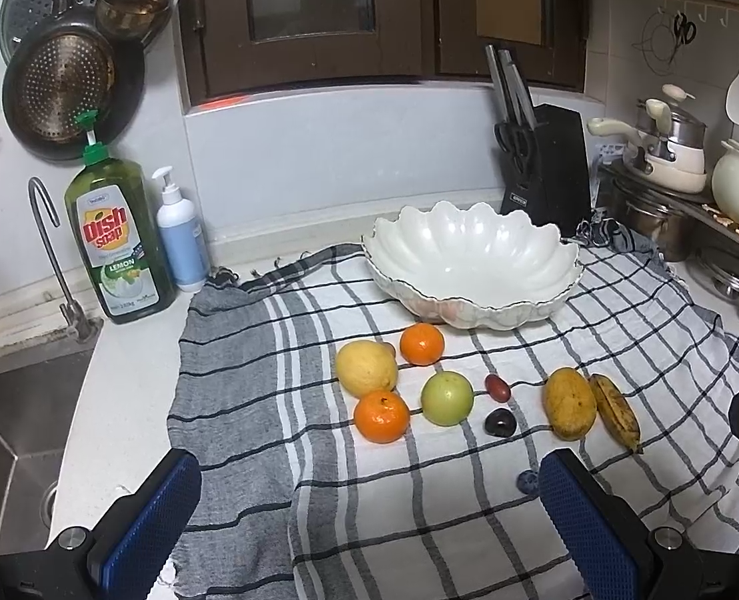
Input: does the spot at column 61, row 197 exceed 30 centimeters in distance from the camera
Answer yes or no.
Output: Yes
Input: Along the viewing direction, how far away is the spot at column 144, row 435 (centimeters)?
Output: 35.3 centimeters
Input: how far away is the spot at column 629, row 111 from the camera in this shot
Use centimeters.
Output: 68.4 centimeters
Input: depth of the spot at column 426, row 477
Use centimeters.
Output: 30.9 centimeters
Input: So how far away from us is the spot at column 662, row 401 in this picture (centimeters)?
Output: 35.3 centimeters
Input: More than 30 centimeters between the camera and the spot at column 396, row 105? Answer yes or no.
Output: Yes
